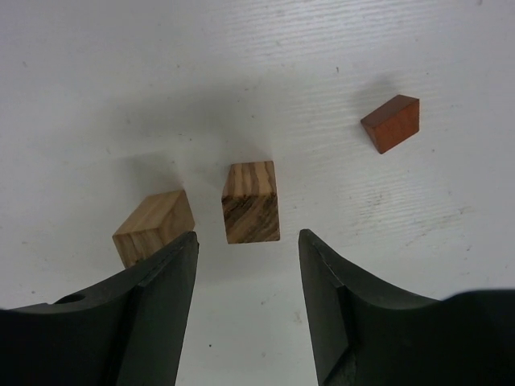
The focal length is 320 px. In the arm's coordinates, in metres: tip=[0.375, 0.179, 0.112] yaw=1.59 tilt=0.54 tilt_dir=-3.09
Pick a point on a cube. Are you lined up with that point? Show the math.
Cube: pixel (251, 202)
Spot straight below the gripper: (250, 216)
Offset right in the image: about 0.001 m
Offset up in the image: about 0.009 m
Image right, in the arm's axes = (cos(yaw), sin(yaw)) = (cos(1.59), sin(1.59)) = (-0.019, 1.000)
Image up, in the arm's axes = (-sin(yaw), cos(yaw)) = (-1.000, -0.019)
Move = offset right * image right + offset up * image up = 0.001 * (-0.019, 1.000) + 0.009 * (-1.000, -0.019) = (-0.009, 0.001) m
Target = tip + move = (0.375, 0.179) + (-0.009, 0.001) = (0.366, 0.180) m
Distance to move = sqrt((-0.009)^2 + 0.001^2) = 0.009 m
Lined up (within 0.02 m)? 0.009 < 0.02, so yes
